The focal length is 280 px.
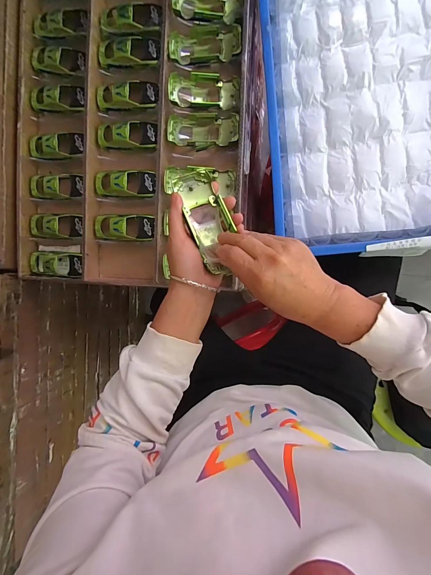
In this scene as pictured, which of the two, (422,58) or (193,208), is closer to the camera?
(193,208)

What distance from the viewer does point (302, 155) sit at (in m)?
0.483

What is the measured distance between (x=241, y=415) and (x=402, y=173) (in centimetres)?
46.0

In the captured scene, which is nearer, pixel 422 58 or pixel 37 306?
pixel 422 58

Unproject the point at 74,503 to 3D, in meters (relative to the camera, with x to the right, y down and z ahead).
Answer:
(-0.124, 0.189, 0.261)

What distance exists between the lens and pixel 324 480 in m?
0.217

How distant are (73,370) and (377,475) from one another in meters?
0.792

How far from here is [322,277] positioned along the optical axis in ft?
0.940

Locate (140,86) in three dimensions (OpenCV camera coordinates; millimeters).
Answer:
(-143, -386, 509)

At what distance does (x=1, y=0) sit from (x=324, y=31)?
0.616 meters

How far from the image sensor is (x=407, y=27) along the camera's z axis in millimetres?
428

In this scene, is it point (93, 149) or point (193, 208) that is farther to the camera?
point (93, 149)

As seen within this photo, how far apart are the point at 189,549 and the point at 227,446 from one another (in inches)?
2.73

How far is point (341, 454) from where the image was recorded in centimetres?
21.4

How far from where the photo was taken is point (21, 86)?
1.813 feet

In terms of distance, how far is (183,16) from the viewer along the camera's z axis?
476 mm

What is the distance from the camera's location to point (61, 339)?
29.43 inches

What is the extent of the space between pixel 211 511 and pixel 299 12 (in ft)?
2.383

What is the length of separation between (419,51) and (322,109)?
6.69 inches

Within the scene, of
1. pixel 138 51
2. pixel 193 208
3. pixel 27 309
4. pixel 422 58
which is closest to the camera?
pixel 193 208

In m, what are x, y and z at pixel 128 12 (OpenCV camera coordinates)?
(-0.163, -0.523, 0.497)

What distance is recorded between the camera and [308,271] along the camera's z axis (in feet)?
0.919

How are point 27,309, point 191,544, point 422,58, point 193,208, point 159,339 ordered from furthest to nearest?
point 27,309 → point 422,58 → point 193,208 → point 159,339 → point 191,544
